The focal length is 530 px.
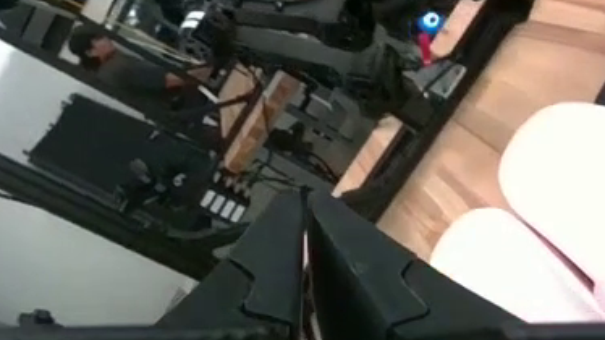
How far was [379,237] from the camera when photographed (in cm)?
8.5

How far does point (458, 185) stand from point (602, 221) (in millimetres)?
419

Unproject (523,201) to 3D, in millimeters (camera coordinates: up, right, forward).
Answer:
(-17, 125, 312)

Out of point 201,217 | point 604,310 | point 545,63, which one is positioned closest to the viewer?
point 604,310

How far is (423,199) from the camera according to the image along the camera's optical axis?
73.0cm

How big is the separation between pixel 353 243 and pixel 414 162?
71.6cm

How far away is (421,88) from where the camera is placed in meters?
0.775

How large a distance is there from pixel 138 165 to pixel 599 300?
191.7cm

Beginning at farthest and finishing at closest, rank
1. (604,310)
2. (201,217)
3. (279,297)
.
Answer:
(201,217) > (604,310) > (279,297)

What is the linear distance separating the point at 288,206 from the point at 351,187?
825 mm

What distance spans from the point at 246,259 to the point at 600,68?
0.584 meters

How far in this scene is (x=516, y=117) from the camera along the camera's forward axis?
0.634m

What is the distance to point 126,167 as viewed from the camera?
6.608ft

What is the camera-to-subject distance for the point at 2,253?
435.4 cm

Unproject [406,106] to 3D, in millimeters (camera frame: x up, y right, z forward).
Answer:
(93, 148, 763)

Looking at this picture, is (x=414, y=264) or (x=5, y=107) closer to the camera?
(x=414, y=264)

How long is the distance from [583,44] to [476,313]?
2.026 ft

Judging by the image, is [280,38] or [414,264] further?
[280,38]

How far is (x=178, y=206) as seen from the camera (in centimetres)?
204.5

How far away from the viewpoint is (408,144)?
795 mm

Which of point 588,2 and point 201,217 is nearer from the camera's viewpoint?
point 588,2

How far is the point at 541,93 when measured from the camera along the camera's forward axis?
2.019 ft

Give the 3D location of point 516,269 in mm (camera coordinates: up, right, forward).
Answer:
(-53, 115, 299)
